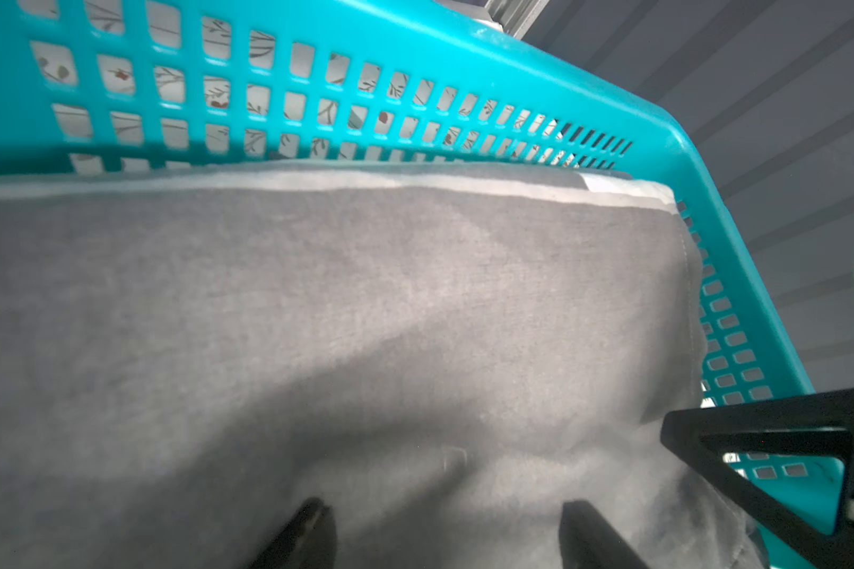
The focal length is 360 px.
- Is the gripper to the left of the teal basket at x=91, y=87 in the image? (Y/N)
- N
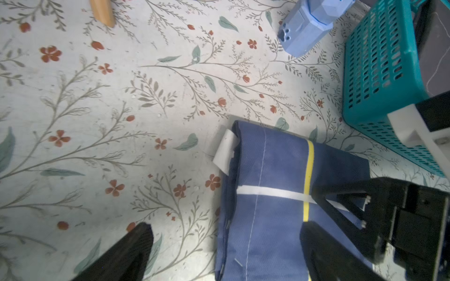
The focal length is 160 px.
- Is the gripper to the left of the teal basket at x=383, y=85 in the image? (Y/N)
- Y
